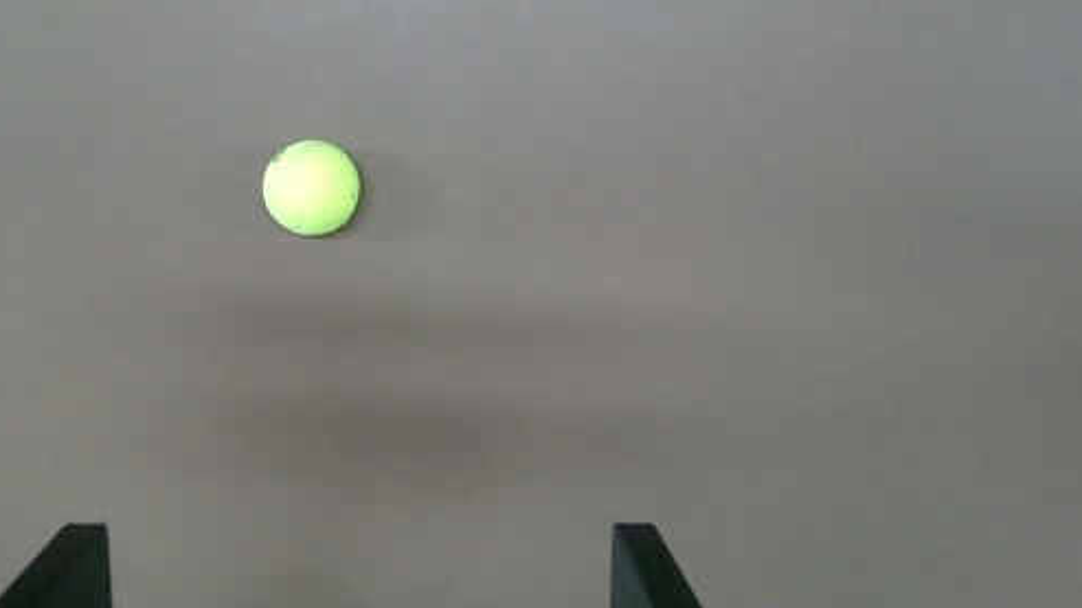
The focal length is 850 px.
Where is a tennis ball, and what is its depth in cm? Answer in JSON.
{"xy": [310, 178], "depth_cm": 57.0}
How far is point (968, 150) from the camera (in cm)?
59.3
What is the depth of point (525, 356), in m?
0.63
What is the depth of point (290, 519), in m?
0.66
